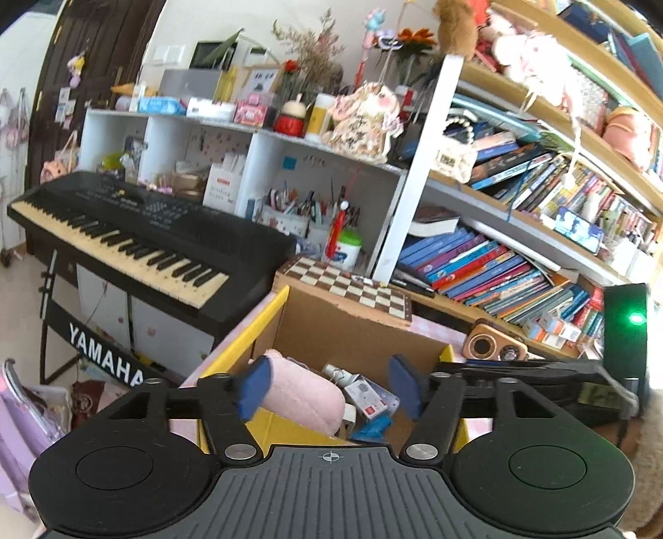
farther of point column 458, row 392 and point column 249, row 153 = Point column 249, row 153
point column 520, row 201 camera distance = 0.68 metres
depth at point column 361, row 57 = 0.71 metres
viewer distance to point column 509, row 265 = 0.74 metres
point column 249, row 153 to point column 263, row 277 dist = 0.37 metres
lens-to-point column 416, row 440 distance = 0.06 metres
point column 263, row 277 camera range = 0.60 metres
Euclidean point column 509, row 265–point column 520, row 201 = 0.18 metres
